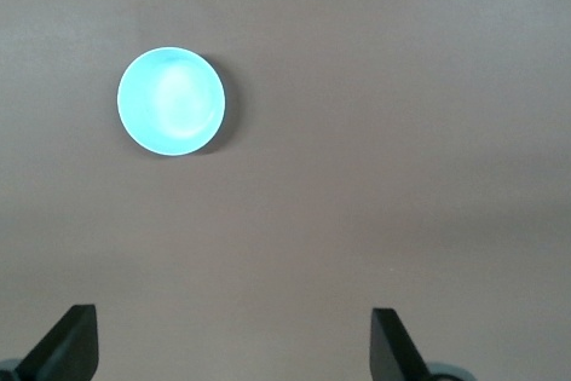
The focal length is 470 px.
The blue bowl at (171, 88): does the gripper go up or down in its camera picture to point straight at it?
Up
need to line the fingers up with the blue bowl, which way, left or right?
Left
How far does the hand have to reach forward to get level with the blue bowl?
406 mm
